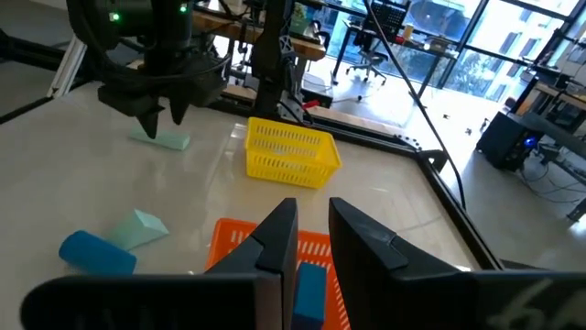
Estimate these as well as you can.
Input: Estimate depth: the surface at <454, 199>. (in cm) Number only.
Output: 55
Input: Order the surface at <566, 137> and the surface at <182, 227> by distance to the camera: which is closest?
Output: surface at <182, 227>
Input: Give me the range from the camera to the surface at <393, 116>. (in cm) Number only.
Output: 344
